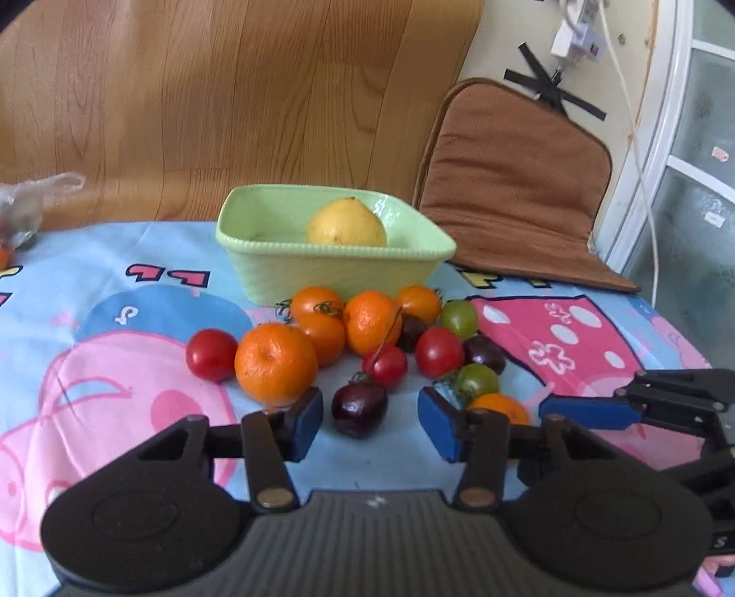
measured depth of the biggest at (x=275, y=362): 15.1 cm
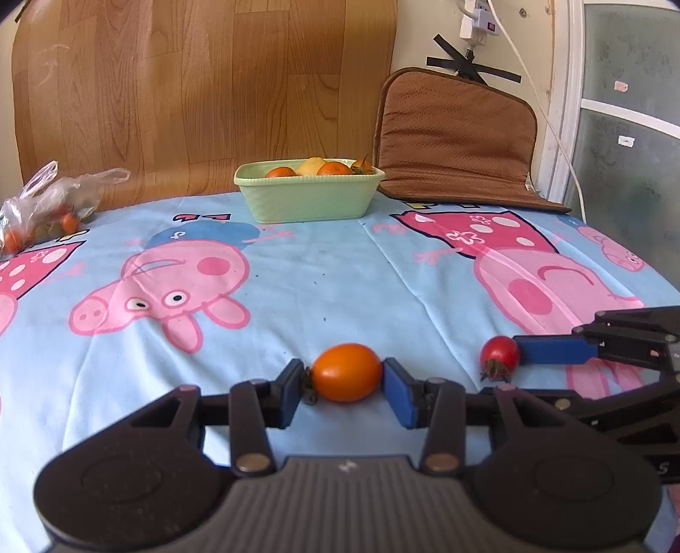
measured depth of the green tub at (x=309, y=192): 33.1 cm
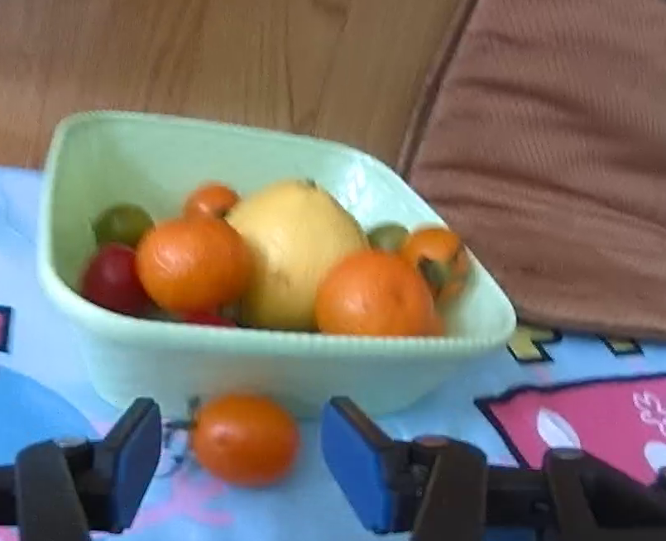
measured depth of the brown cushion at (x=584, y=148): 46.4 cm
